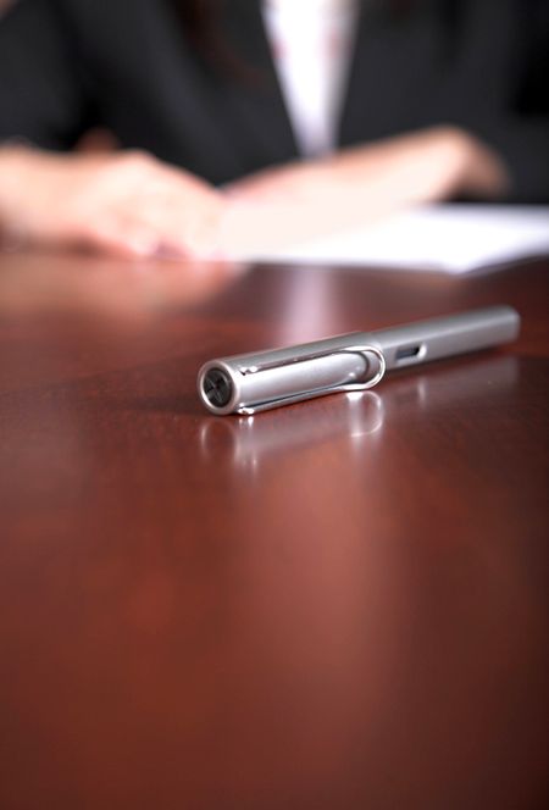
How far is the silver pen at pixel x=347, y=360 from the pen clip at pixel x=315, y=390?

1.2cm

How wide should I open the fingers to get around the silver pen at pixel x=347, y=360?

1.4cm

How much jaw opening does the pen clip at pixel x=315, y=390 require?

1.1cm

Please report the distance between the lens and the pen clip at pixel x=315, y=390.

38.1cm

Camera-to-silver pen at pixel x=347, y=360 range?

38.3cm

